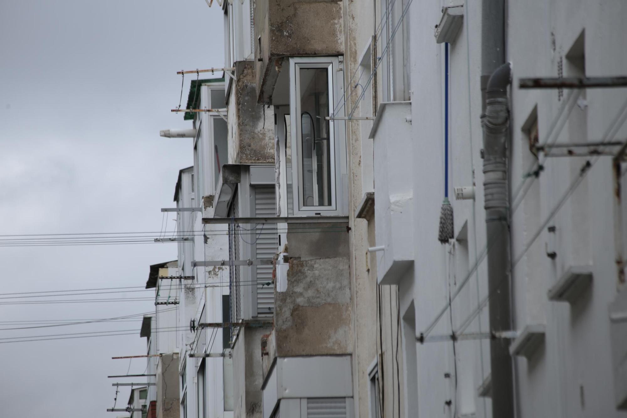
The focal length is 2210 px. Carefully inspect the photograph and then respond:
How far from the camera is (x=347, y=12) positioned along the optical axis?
3056cm

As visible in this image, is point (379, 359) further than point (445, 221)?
Yes

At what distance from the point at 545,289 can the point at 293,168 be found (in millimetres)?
18483

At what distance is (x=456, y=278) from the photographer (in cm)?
1712

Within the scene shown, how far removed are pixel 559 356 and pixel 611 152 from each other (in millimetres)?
2152

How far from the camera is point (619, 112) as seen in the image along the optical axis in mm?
10430

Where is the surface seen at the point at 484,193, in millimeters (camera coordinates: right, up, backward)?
(1086, 100, -14039)

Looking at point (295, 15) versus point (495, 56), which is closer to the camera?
point (495, 56)

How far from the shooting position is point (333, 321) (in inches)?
1198

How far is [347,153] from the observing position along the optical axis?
3028 cm

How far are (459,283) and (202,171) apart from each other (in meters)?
50.9

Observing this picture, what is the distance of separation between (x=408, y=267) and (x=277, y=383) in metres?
9.56

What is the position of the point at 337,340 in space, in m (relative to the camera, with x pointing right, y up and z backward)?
(0.33, -1.80, -30.28)

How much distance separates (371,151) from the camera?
1125 inches

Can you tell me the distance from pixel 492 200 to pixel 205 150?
52.7 meters

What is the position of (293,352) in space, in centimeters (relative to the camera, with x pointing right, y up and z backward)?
(-28, -197, -3044)

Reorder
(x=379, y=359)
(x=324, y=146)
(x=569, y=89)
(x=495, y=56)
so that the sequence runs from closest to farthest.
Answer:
(x=569, y=89)
(x=495, y=56)
(x=379, y=359)
(x=324, y=146)

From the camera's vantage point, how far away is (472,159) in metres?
15.9

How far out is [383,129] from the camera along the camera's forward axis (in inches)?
846

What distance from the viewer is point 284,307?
30672mm

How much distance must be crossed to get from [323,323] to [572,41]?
18.9 meters

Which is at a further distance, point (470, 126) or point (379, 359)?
point (379, 359)

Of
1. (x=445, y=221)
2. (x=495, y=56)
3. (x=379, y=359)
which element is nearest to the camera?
(x=495, y=56)
